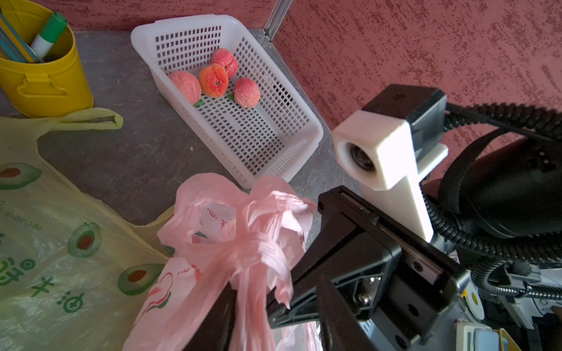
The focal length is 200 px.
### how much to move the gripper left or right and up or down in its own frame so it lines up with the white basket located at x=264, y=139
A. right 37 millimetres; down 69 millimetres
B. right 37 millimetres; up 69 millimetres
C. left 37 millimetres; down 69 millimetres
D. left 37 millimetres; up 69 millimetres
C

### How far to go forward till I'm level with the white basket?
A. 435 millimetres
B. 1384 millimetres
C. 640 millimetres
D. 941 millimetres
A

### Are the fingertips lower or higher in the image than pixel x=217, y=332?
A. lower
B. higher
B

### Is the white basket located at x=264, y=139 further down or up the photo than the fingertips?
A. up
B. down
A

